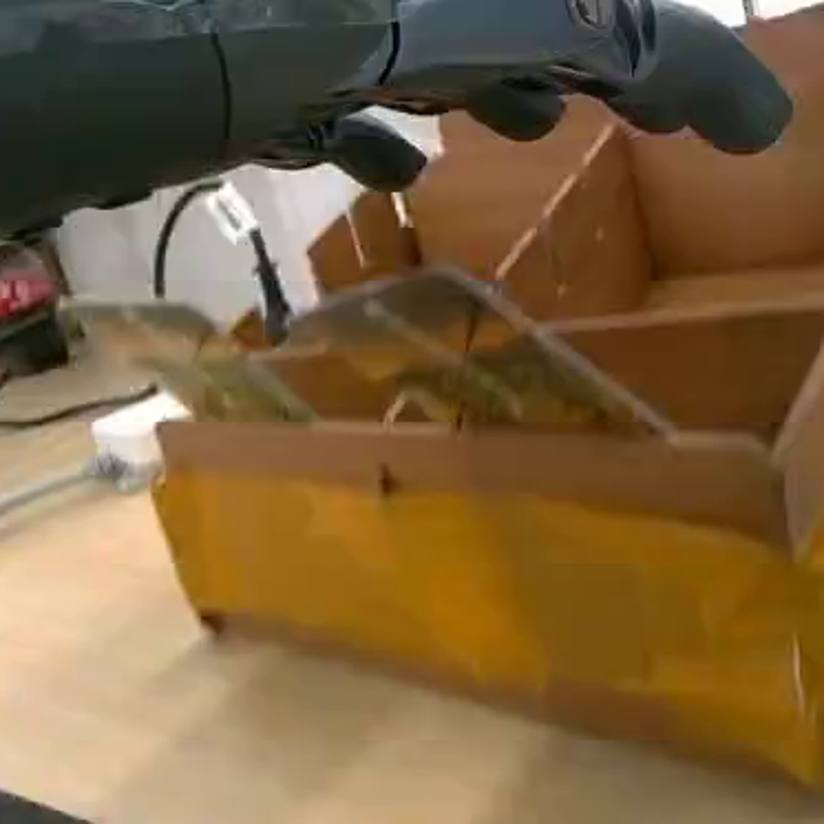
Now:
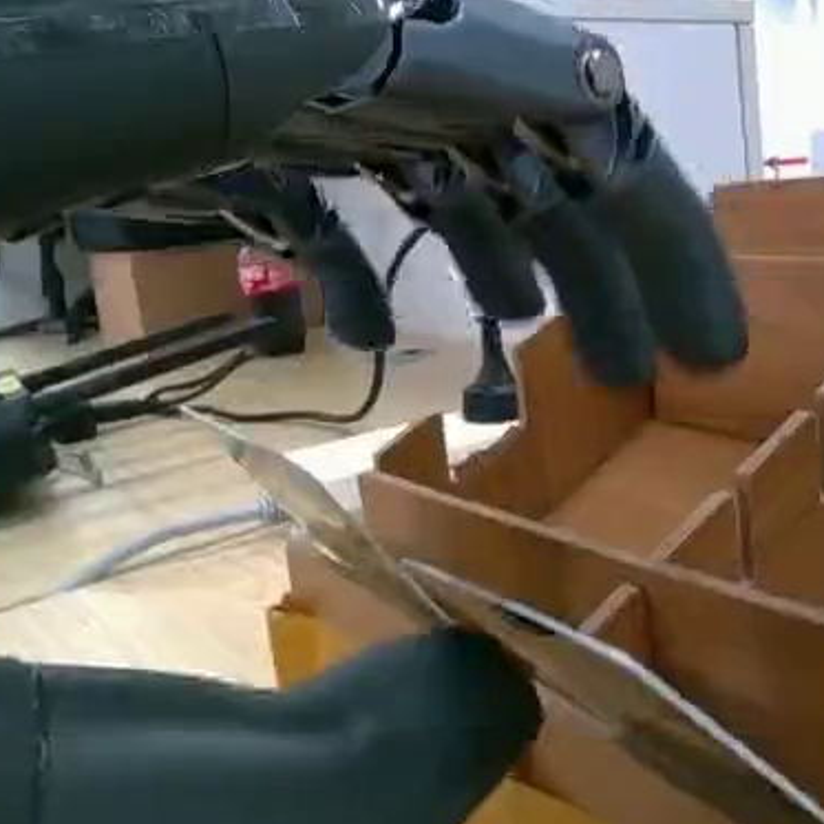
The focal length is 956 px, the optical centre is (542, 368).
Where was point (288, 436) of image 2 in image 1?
[80, 420]
